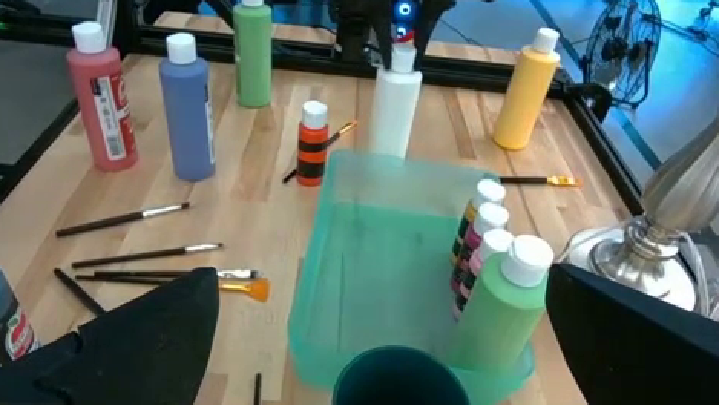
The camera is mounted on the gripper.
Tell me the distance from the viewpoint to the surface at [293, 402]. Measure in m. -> Roughly 0.389 meters.
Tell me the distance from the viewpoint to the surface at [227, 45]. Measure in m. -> Roughly 0.840 meters.
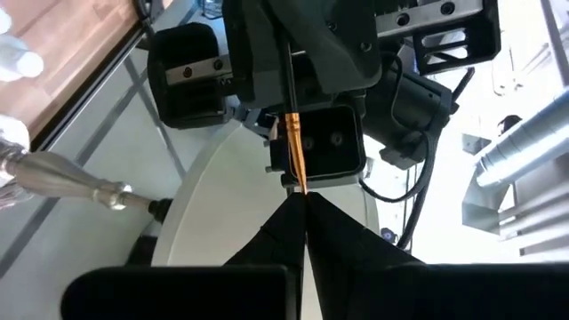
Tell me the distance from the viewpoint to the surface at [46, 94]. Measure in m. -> Roughly 0.499 meters.
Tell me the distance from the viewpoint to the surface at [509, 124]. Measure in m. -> Roughly 2.887 meters.
